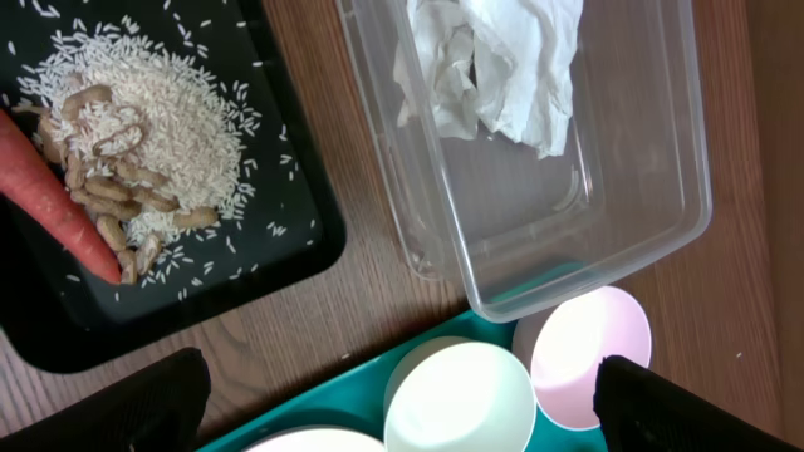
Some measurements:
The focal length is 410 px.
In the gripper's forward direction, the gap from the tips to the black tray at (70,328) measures 12.6 cm.
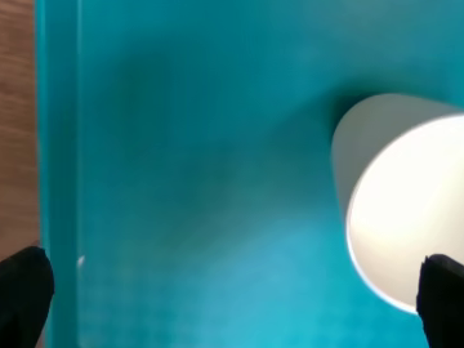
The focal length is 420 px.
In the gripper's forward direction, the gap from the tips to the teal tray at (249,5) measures 14.2 cm.
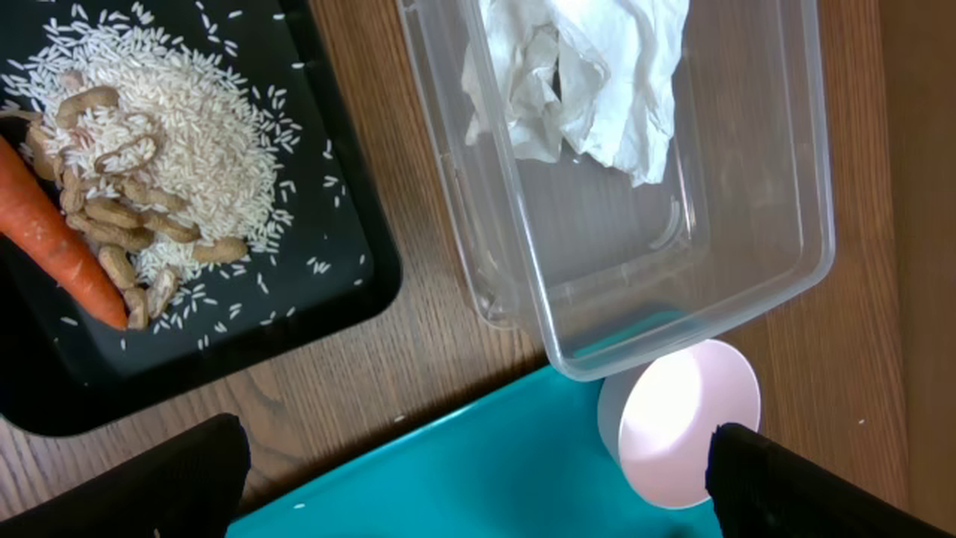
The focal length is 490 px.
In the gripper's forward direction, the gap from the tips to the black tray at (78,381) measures 12.6 cm.
